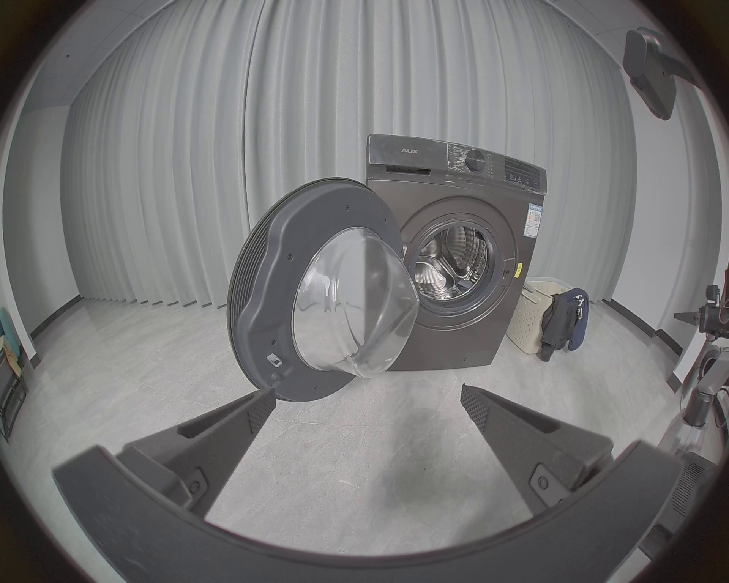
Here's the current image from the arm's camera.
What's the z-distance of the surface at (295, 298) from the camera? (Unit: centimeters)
27.5 centimeters
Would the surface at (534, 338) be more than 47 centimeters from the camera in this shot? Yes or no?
yes
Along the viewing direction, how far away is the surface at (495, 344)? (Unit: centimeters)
72.7 centimeters
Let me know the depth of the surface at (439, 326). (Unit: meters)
0.682 meters
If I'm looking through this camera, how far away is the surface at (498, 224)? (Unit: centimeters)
52.4 centimeters
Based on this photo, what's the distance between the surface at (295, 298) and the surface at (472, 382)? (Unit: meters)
0.815 meters
